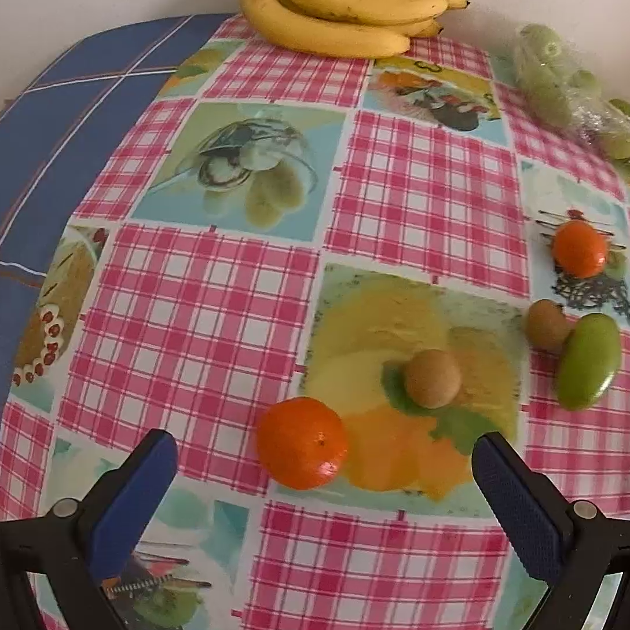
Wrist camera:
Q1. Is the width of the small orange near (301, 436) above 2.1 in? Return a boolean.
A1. false

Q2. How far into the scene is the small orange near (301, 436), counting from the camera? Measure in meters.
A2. 0.125

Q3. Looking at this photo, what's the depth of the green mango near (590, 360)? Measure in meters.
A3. 0.138

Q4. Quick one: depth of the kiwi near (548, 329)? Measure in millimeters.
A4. 154

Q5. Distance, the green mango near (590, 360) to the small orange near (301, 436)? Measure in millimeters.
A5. 143

